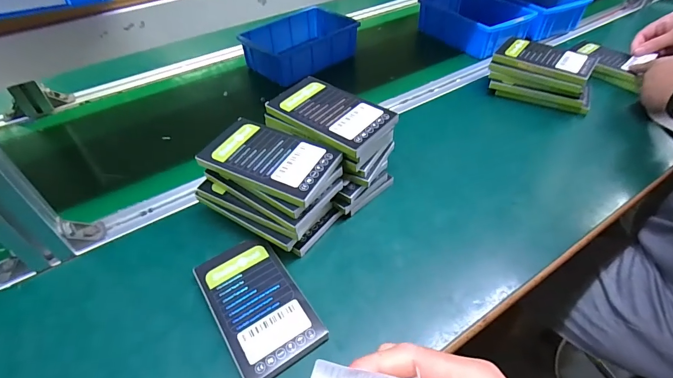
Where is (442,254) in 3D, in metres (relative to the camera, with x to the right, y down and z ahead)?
(0.114, 0.070, 0.391)

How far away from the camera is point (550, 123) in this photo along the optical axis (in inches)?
21.84

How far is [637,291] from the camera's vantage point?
0.519 meters

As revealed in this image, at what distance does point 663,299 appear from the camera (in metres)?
0.496

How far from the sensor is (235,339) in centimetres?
31.4

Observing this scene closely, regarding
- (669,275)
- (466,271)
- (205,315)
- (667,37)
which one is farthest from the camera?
(667,37)

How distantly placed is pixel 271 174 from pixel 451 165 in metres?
0.262

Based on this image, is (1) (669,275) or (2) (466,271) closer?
(2) (466,271)

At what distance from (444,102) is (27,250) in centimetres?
57.8

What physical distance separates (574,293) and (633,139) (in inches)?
9.75

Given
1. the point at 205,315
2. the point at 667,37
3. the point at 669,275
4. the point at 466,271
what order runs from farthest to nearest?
the point at 667,37
the point at 669,275
the point at 466,271
the point at 205,315

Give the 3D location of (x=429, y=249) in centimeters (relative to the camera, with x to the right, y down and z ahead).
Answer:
(10.1, 6.6, 39.5)

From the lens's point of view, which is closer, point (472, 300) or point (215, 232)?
point (472, 300)

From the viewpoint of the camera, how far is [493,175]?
1.584 ft

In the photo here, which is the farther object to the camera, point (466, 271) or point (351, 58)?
point (351, 58)

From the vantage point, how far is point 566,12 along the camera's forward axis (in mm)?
691

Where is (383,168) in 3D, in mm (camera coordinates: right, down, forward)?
(56, -25, 434)

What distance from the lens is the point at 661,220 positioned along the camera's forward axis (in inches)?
20.63

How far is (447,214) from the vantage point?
1.419ft

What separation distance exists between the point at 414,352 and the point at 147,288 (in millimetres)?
293

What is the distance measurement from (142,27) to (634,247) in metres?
0.722

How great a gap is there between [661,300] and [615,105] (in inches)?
11.50

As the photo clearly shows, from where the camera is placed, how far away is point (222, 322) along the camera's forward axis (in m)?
0.326
